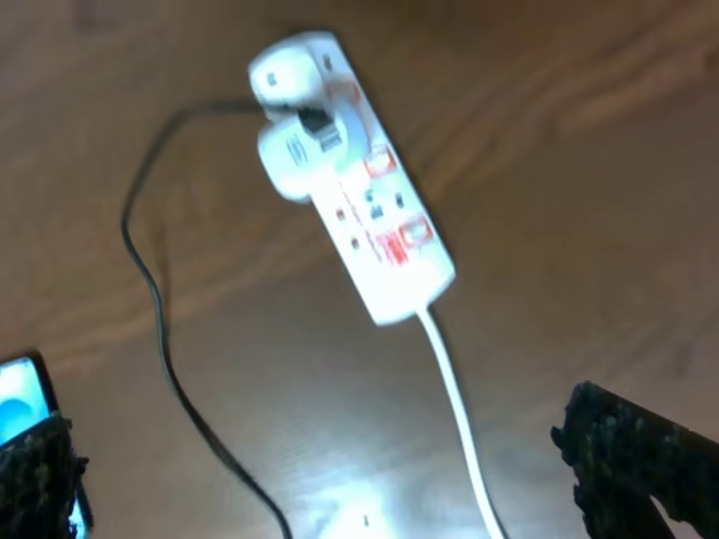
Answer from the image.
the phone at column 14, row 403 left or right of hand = left
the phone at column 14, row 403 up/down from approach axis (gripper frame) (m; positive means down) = 0.202
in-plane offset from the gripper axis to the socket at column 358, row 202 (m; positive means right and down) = [0.037, 0.026]
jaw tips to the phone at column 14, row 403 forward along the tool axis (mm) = 248
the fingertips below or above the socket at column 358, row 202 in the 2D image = below
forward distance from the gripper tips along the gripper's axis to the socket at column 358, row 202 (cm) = 24.6
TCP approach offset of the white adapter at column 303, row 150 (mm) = 234
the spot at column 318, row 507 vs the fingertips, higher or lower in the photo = lower
